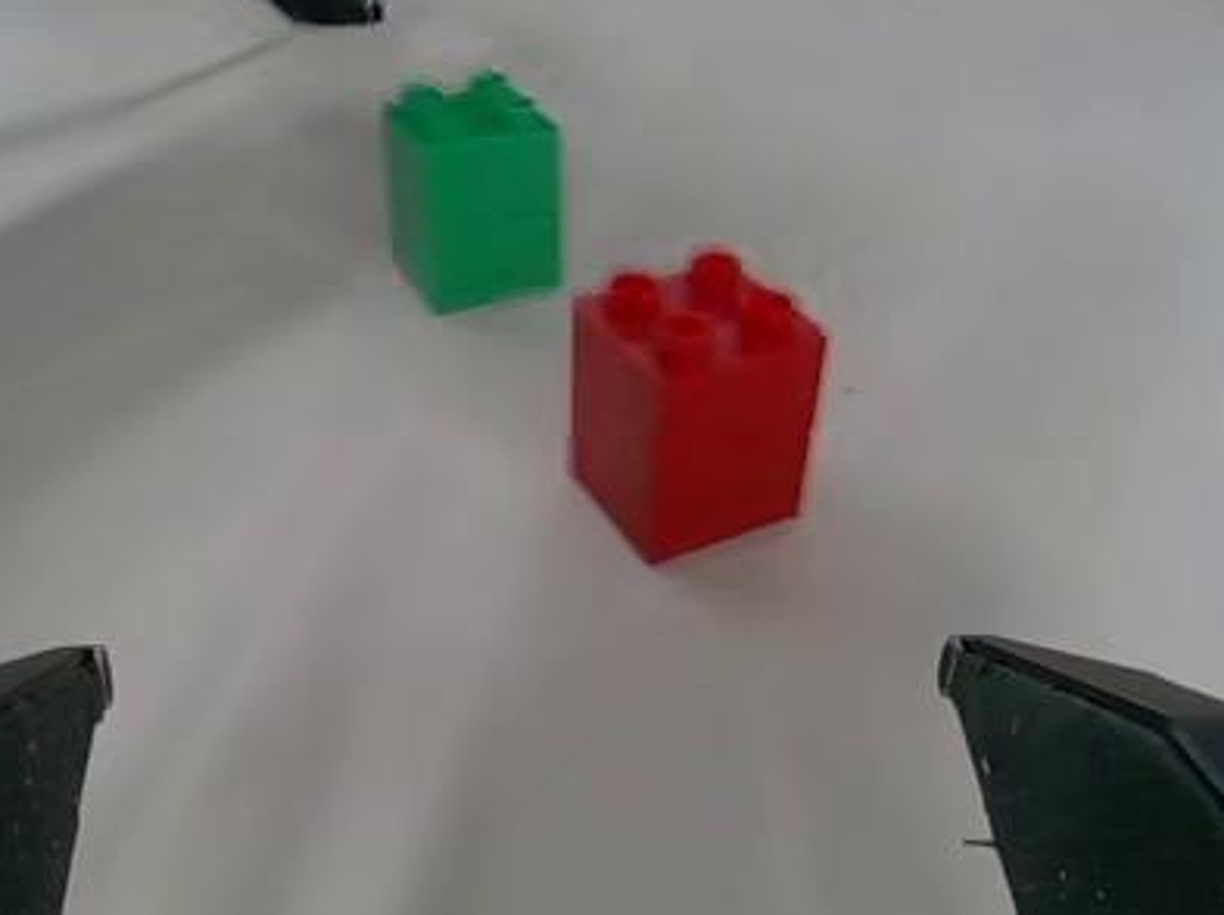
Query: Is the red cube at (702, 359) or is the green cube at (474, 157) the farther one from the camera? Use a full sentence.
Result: From the camera's viewpoint, the farther of the red cube at (702, 359) and the green cube at (474, 157) is the green cube.
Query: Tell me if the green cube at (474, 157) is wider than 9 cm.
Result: no
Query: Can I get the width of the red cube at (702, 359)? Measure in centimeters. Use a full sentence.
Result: The real width of the red cube at (702, 359) is roughly 4.0 cm.
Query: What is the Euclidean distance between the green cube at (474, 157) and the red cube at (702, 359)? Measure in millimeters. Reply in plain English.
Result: Straight-line distance, the green cube at (474, 157) to the red cube at (702, 359): 92 mm.
